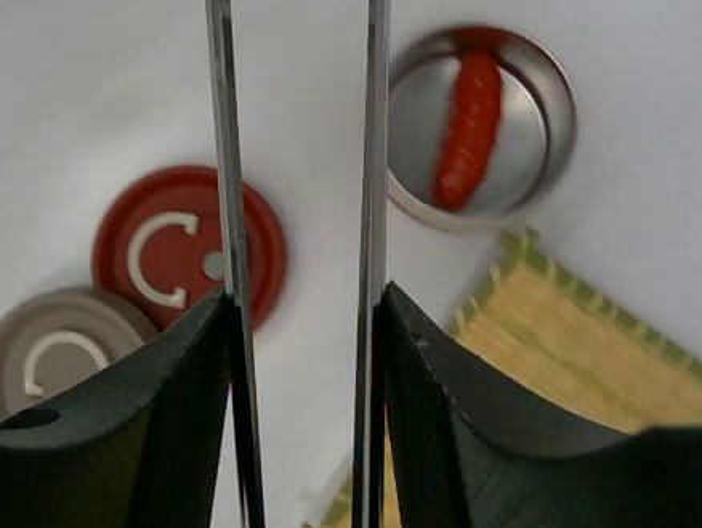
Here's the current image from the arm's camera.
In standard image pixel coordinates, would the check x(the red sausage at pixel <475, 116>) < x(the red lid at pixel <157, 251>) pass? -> No
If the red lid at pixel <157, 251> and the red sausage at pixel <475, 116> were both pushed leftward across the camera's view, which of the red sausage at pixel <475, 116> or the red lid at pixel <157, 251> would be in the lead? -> The red lid
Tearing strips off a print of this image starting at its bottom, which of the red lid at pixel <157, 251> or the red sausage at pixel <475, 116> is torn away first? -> The red lid
